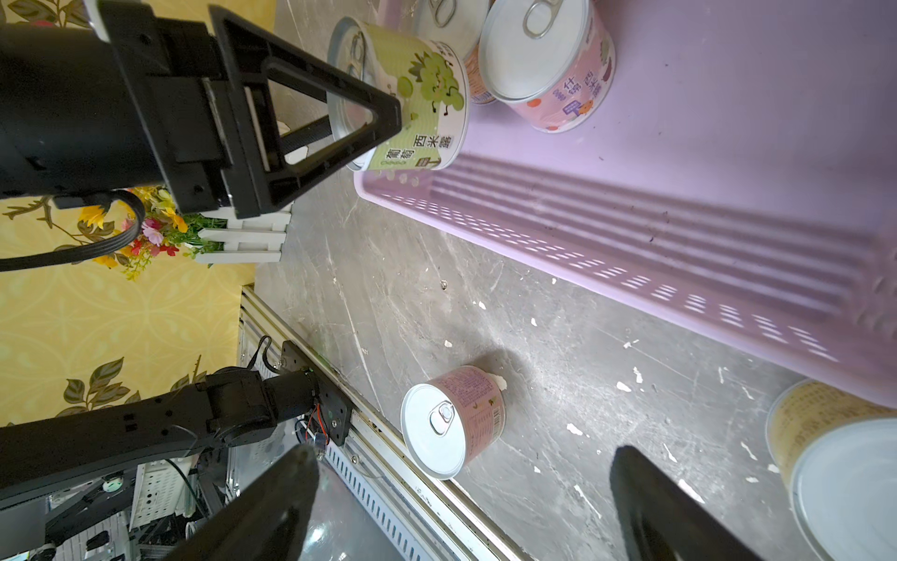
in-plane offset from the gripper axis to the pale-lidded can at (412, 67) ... left: 0.026 meters, up: 0.109 meters
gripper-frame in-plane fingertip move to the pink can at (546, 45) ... right: 0.054 meters, up: 0.123 meters
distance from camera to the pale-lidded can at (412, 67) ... 0.175 meters
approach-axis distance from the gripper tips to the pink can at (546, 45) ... 0.175 meters
